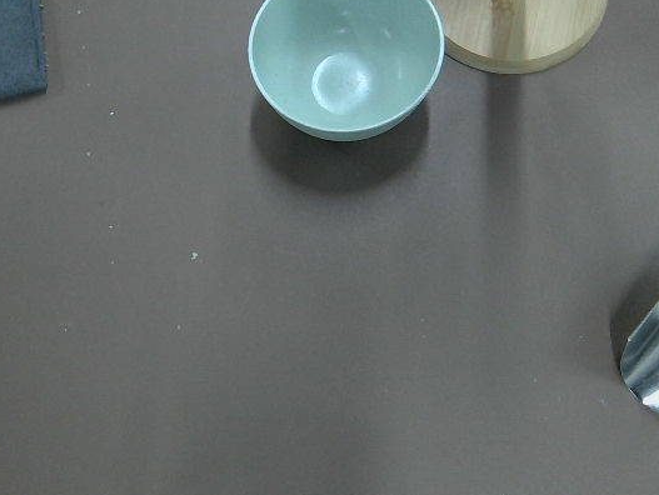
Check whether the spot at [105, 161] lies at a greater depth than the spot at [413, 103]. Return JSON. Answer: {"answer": true}
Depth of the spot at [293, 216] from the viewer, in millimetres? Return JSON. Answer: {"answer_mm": 426}
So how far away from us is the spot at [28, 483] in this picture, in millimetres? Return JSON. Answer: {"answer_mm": 392}
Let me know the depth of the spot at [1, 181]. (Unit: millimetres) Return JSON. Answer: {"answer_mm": 445}
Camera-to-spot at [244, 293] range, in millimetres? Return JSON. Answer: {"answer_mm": 415}
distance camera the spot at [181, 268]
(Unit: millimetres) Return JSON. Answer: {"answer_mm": 422}
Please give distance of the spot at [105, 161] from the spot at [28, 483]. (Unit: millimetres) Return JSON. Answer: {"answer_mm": 236}
